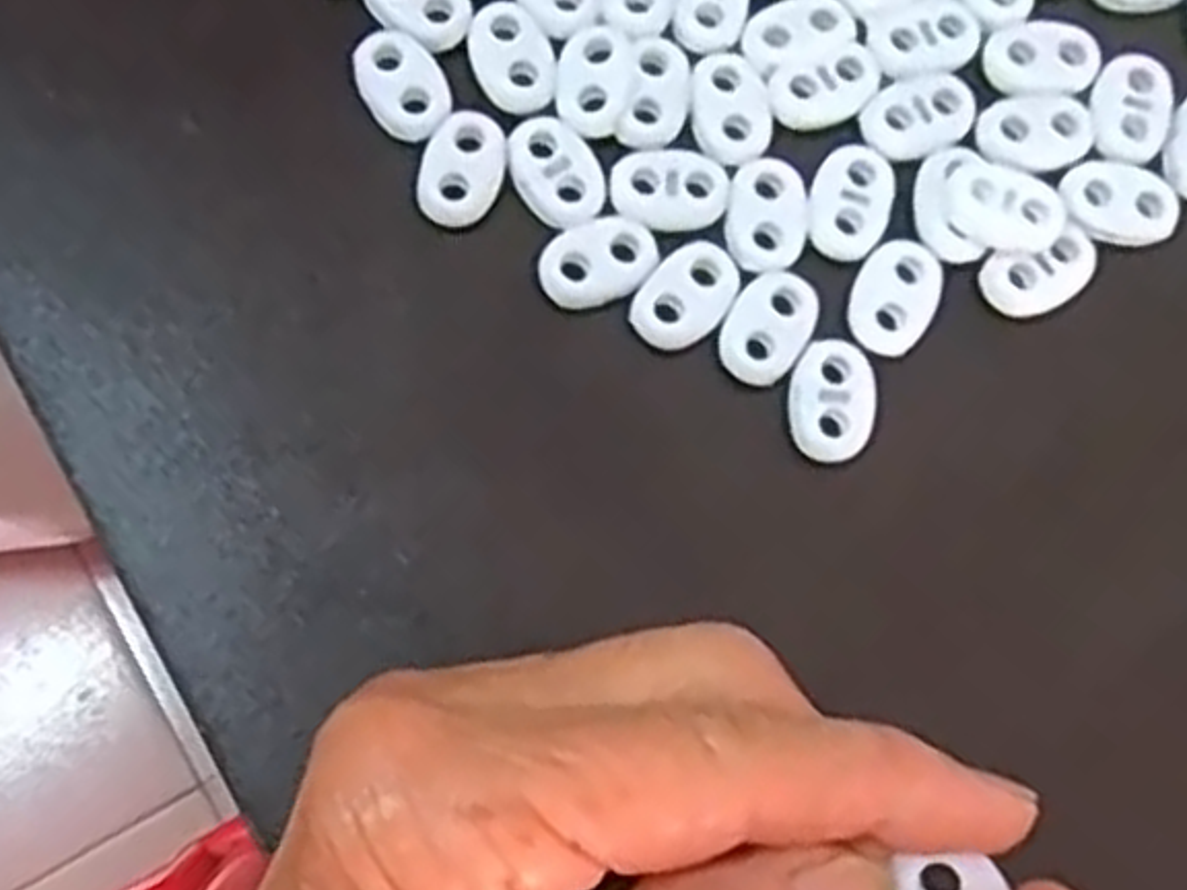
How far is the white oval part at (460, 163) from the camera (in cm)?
27.3
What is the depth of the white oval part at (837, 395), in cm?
26.9
